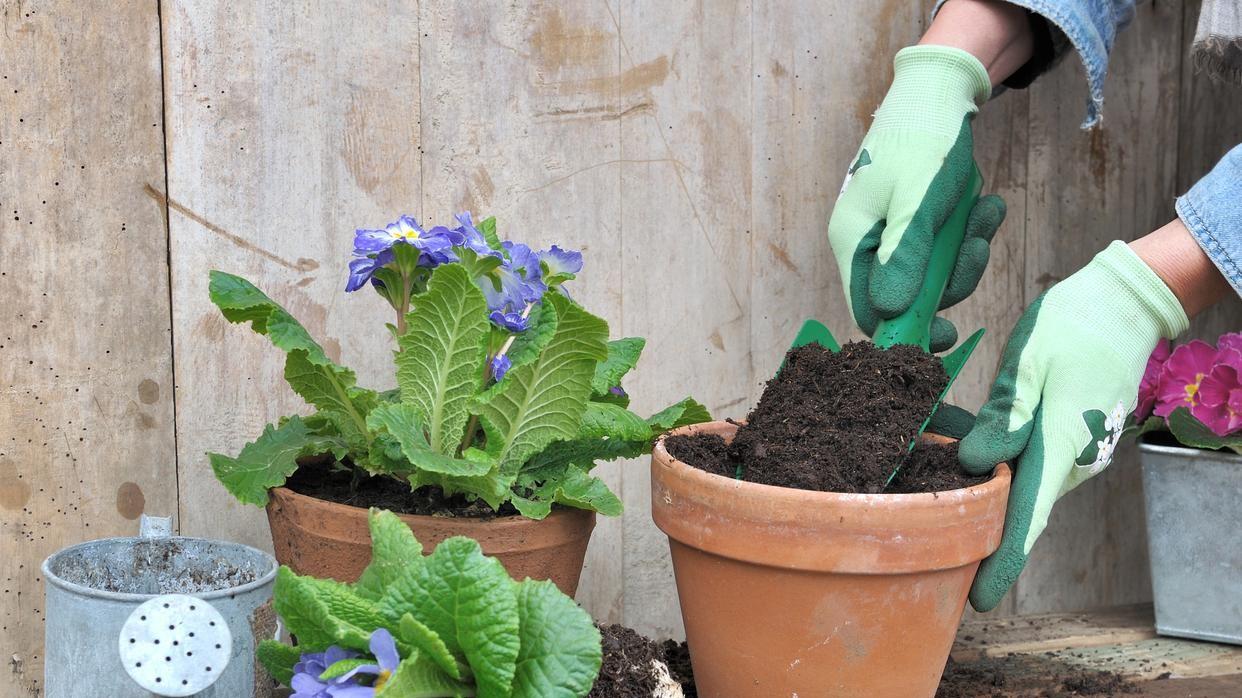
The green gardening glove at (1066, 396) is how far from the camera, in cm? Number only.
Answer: 105.2
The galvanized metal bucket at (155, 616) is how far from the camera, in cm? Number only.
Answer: 91.2
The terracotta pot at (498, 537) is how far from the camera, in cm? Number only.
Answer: 101.8
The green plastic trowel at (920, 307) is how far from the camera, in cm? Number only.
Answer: 114.6
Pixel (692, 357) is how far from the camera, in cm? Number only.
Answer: 127.9
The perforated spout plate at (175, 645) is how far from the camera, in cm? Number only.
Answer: 91.1
